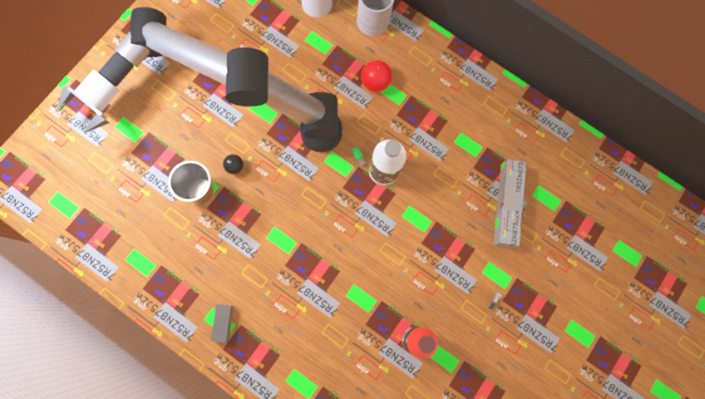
What's the depth to the block at pixel <222, 323> in cm?
102.2 cm

the depth at the ball at pixel <233, 164> in cm?
107.6 cm

Please give distance of the spot at <598, 194> from the block at pixel <222, 323>. Give it in cm.
84.3 cm

From where this photo was taken, how far away is the spot at <512, 245> in cm?
107.3 cm

Report the depth value at the spot at <219, 136>. Give it in cm.
113.1 cm

Report the depth value at the bottle at pixel <387, 162>. Give it in cm.
99.5 cm

